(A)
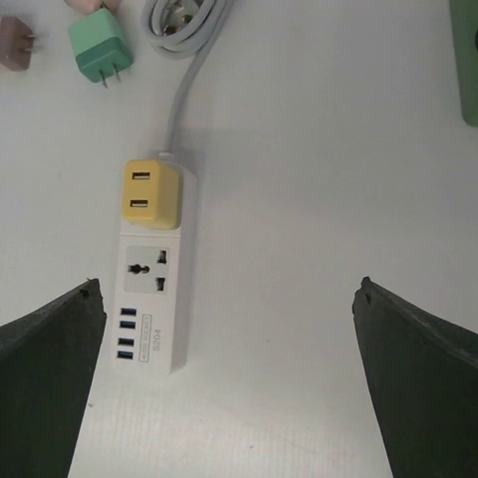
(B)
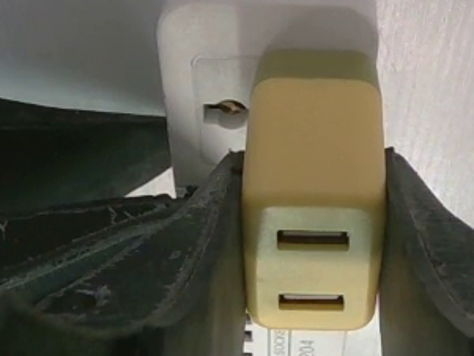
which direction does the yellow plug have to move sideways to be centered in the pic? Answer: Left.
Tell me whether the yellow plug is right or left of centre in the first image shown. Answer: Left.
